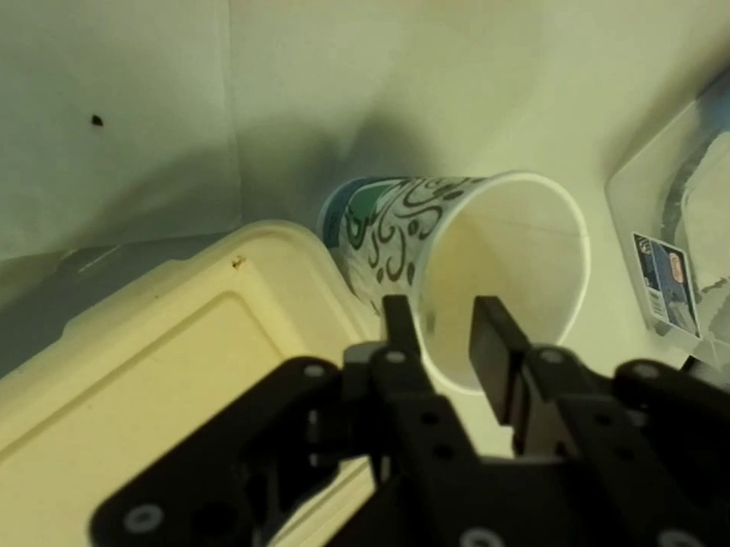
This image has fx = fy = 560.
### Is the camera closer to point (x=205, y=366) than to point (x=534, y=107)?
Yep

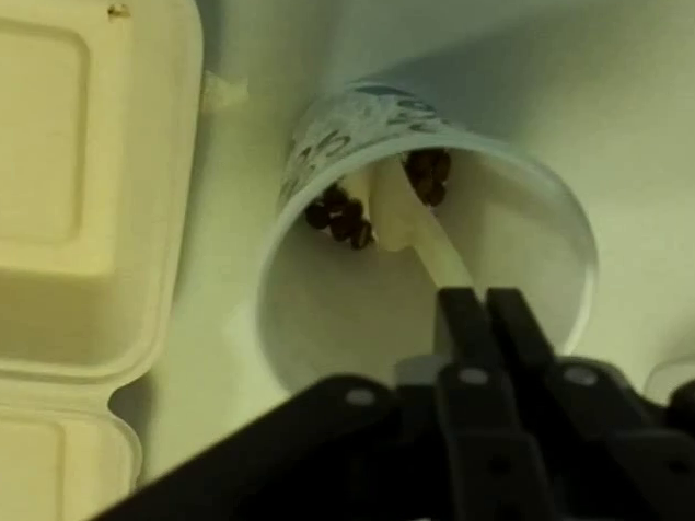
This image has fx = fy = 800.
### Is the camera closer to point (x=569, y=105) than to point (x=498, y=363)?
Nope

